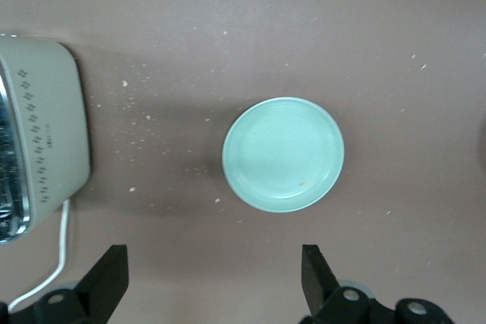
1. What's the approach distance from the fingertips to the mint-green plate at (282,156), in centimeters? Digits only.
36.6
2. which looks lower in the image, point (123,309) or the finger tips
point (123,309)
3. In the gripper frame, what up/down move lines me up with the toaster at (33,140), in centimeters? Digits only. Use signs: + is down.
-4.0
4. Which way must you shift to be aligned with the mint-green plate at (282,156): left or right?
right
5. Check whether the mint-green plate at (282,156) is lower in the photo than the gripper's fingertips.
no
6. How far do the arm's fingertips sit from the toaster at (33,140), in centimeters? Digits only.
31.0
